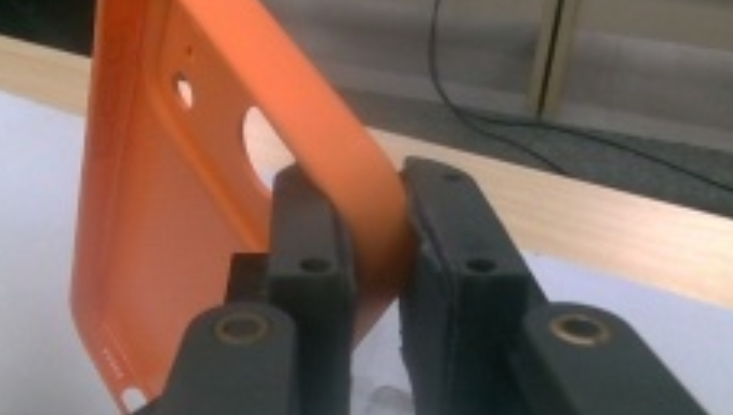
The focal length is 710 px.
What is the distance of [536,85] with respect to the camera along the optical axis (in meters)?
1.63

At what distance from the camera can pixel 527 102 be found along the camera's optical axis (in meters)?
1.67

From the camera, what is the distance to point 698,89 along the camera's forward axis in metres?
1.56

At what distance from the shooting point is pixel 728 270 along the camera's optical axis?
453 millimetres

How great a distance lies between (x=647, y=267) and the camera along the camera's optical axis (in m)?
0.45

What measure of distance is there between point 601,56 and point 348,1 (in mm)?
576

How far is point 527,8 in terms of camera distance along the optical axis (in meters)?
1.51

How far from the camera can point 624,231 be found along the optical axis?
476 millimetres

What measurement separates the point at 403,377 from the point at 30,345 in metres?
0.20

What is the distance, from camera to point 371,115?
5.738 ft

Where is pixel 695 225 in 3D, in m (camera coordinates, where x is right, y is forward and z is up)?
(0.213, 0.481, -0.011)

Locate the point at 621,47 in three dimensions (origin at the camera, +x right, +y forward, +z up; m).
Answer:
(0.543, 1.550, 0.347)

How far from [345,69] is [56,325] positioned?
4.764ft

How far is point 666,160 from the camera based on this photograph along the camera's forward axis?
162.4 centimetres

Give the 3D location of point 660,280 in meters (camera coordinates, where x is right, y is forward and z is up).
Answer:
(0.176, 0.446, -0.044)
